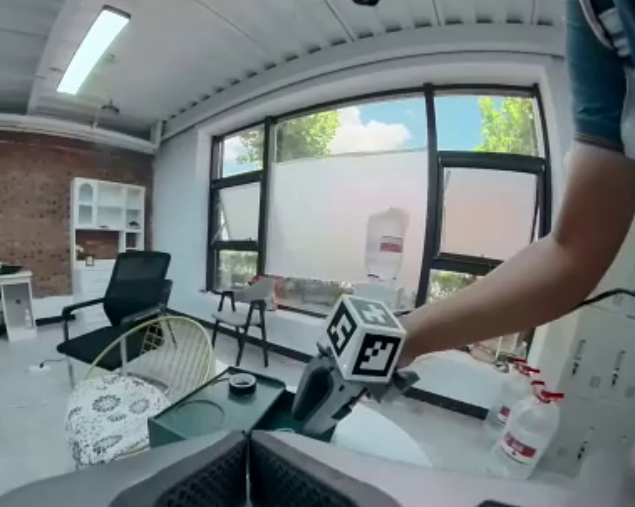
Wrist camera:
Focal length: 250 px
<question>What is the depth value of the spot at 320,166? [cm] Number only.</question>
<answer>302</answer>
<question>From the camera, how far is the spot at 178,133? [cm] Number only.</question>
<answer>359</answer>
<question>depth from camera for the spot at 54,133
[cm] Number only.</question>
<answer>223</answer>
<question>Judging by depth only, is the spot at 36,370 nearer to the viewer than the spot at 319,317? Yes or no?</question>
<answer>yes</answer>
